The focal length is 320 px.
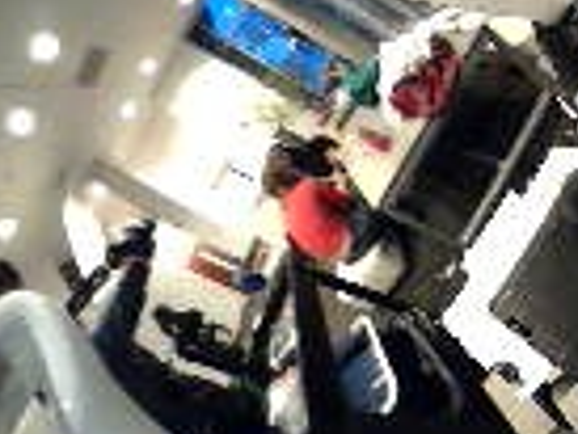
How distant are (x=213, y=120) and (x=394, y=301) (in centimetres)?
547.9

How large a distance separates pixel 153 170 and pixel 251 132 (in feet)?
6.171

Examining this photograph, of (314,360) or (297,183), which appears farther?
(297,183)

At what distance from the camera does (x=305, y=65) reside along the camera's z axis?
5.897 meters

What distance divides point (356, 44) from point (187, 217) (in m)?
4.227

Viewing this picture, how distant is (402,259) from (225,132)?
15.746 feet

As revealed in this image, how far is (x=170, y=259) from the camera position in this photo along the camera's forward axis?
5.892 m

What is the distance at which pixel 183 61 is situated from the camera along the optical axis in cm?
592.1

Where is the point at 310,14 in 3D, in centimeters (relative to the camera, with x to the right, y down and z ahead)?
(11.7, -343.1, 500.7)

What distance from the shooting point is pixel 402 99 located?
1.268 meters

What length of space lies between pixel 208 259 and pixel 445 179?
4.812 meters

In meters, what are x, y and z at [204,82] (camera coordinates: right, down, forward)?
(-1.701, -2.402, 5.925)

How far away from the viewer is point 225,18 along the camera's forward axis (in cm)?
581.5

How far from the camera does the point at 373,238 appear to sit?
2.043 metres

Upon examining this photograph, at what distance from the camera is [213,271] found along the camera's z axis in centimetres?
600.4

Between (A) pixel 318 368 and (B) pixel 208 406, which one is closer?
(A) pixel 318 368

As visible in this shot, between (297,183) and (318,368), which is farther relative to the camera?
(297,183)

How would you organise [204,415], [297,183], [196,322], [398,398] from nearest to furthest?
[398,398] < [204,415] < [196,322] < [297,183]

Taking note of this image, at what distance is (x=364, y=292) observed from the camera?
1274mm

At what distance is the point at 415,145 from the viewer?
1.208 m

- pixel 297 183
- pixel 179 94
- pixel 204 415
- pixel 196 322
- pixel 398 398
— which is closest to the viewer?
pixel 398 398

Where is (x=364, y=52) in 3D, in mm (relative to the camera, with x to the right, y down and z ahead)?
(1148, -2873, 5100)

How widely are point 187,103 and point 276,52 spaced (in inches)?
74.47
